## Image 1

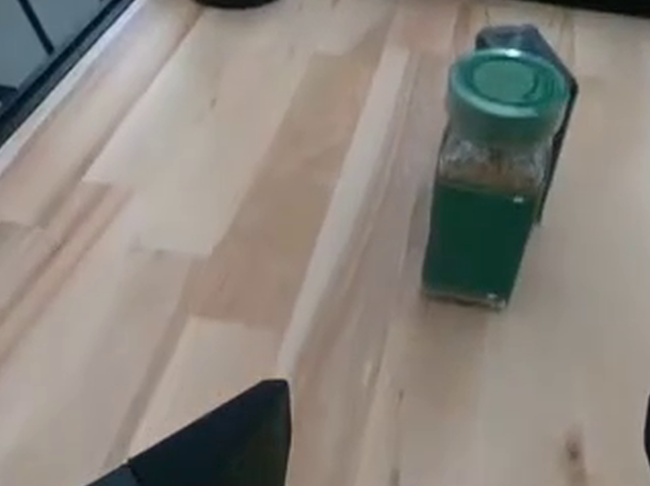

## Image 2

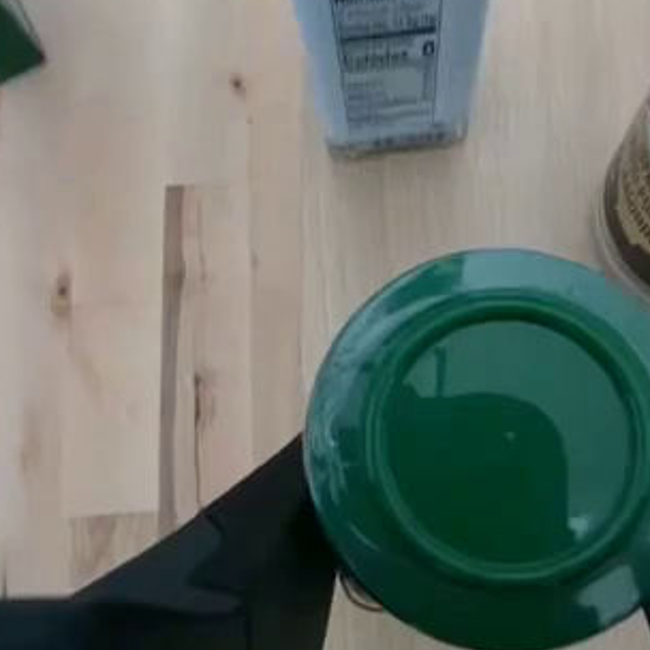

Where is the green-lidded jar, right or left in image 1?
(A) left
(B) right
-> B
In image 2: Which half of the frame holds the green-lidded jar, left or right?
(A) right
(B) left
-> A
